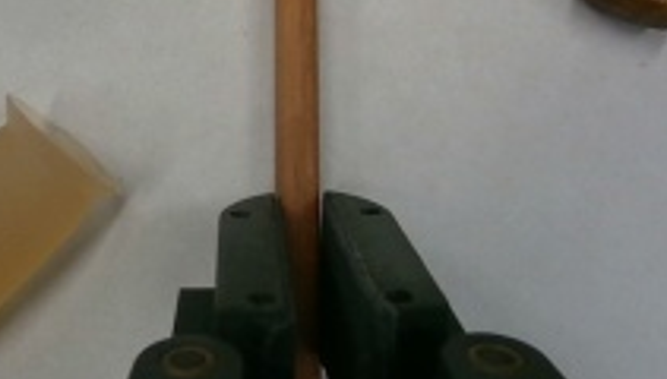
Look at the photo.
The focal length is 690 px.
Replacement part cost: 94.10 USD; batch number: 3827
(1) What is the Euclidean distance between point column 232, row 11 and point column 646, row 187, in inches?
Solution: ~2.9 inches
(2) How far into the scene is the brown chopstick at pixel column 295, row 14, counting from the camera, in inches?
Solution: ~4.0 inches
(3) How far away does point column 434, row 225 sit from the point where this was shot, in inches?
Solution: ~4.5 inches
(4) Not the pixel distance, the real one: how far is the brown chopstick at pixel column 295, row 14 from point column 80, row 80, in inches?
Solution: ~1.4 inches
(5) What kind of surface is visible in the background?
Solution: The background is a plain, pale grey surface.
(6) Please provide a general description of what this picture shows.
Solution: The picture shows a slender brown rod between two dark gripper jaws above a pale surface, with part of an amber-coloured object at the left and the edge of a brown object at the top right.
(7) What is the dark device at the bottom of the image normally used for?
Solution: Gripping and holding objects.
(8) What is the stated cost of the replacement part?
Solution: The stated cost of the replacement part is 94.10 USD.
